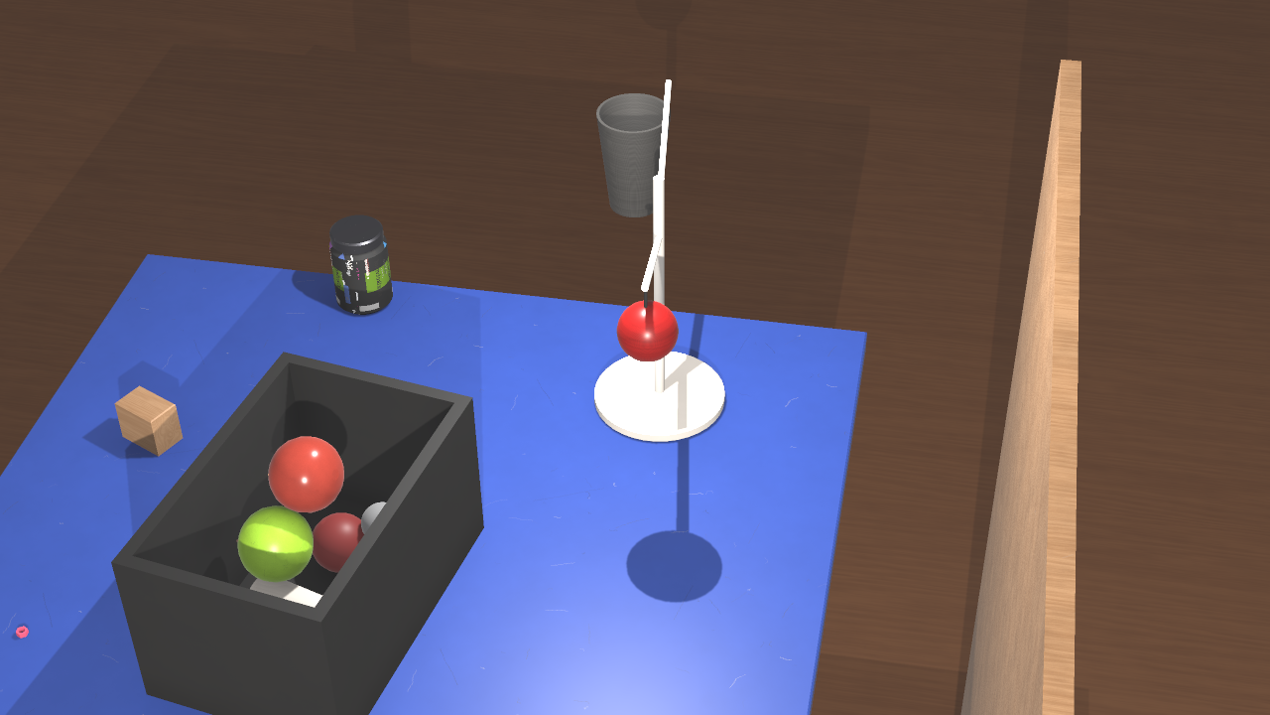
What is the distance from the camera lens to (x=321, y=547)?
1.765 metres

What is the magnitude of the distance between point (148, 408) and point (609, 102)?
572 mm

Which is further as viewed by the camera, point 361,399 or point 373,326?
point 373,326

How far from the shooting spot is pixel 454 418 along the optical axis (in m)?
1.717

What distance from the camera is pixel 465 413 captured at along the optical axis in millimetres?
1732

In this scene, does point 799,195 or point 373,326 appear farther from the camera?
point 799,195

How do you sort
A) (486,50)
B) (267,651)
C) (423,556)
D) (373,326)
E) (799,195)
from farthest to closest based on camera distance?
(486,50) > (799,195) > (373,326) > (423,556) > (267,651)

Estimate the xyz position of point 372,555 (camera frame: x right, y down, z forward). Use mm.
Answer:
(-225, 169, 1595)

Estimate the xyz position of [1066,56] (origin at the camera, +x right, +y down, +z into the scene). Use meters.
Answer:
(1.007, -0.703, 4.351)

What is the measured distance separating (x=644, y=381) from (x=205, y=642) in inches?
23.23

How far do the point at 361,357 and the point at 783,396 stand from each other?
46.7 cm

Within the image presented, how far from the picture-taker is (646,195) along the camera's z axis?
1.951 meters

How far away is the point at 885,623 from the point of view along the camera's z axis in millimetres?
2984

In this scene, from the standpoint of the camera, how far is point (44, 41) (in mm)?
4458

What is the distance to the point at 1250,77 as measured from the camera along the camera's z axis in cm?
426.6

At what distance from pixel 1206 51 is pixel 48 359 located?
2687 mm

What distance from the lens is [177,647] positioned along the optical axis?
1.623 meters
